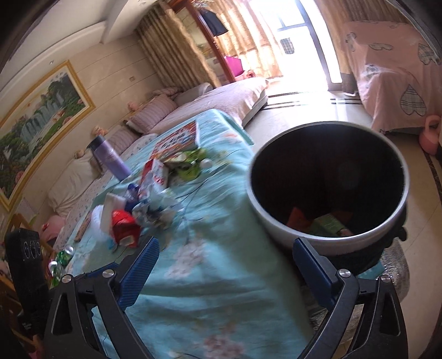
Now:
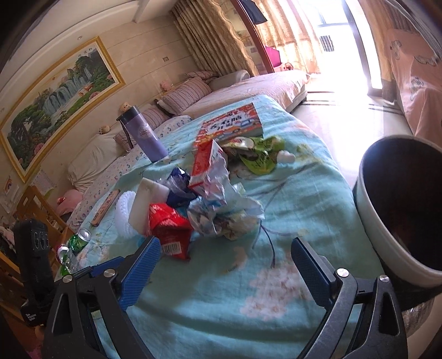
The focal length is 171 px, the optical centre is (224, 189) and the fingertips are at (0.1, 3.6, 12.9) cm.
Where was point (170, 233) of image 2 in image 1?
[126, 230]
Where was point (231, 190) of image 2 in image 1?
[155, 193]
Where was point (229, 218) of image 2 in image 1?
[160, 214]
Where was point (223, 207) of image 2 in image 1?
[152, 206]
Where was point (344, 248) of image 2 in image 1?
[233, 224]
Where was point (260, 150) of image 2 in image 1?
[189, 161]
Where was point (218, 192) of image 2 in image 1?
[145, 195]
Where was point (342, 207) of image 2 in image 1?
[234, 195]
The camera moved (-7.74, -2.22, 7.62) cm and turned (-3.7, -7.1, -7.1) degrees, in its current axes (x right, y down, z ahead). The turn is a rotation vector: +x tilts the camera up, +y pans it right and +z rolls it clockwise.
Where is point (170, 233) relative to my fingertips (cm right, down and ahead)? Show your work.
Match in image 1: (126, 230)
Lens distortion: too large to triangulate
Estimated depth ≈ 20.7 cm
Right of the camera ≈ -6.9 cm
Down from the camera ≈ 5.7 cm
From the fingertips = (right, down, depth) - fingertips = (-6.9, 5.7, 20.7) - (0.1, 3.6, 12.9) = (-7.0, 2.1, 7.8) cm
If I closed now, would that point be between the fingertips? no
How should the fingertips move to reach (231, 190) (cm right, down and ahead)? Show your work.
Match in image 1: (155, 193)
Lens distortion: too large to triangulate
Estimated depth ≈ 16.8 cm
Right of the camera = (x - centre x) · depth / focal length = (231 - 224) · 16.8 / 171 = 0.7 cm
Down from the camera = (y - centre y) · depth / focal length = (190 - 189) · 16.8 / 171 = 0.1 cm
From the fingertips = (right, down, depth) - fingertips = (0.7, 0.1, 16.8) - (0.1, 3.6, 12.9) = (0.6, -3.5, 3.9) cm
If I closed now, would that point be between the fingertips? no
